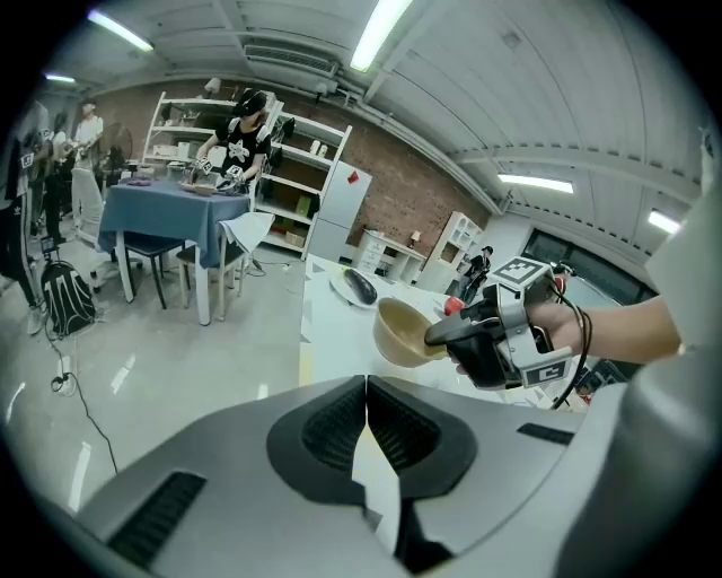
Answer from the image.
Prompt: If you measured from the camera, would the point at (432, 146) or the bowl near (405, 331) be closer? Use a full sentence.
Response: Of the point at (432, 146) and the bowl near (405, 331), the one in front from the camera's view is the bowl near (405, 331).

